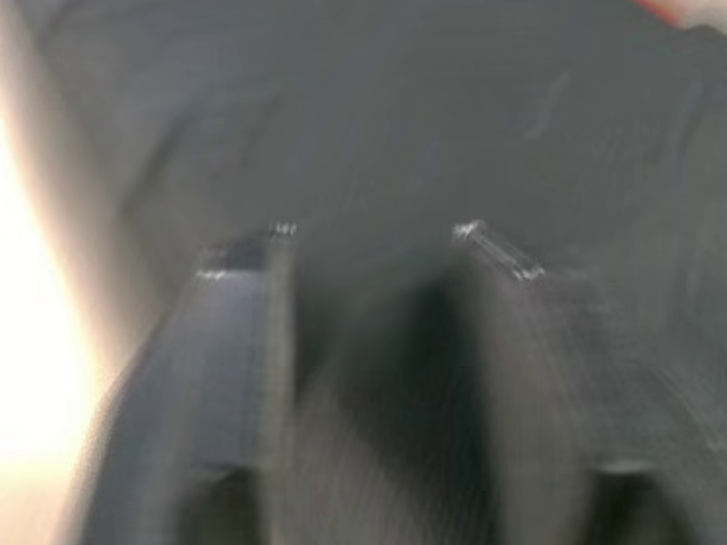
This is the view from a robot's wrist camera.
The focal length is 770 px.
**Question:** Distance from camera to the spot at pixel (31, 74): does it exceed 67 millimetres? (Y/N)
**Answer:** Y

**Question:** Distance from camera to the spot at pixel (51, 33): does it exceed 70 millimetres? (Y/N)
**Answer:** Y

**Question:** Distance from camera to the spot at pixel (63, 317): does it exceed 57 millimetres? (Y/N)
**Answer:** Y

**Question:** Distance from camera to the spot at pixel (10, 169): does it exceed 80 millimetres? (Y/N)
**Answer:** Y

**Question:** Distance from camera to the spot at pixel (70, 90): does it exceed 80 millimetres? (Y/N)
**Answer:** Y

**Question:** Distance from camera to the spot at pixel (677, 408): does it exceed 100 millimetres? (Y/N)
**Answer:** N

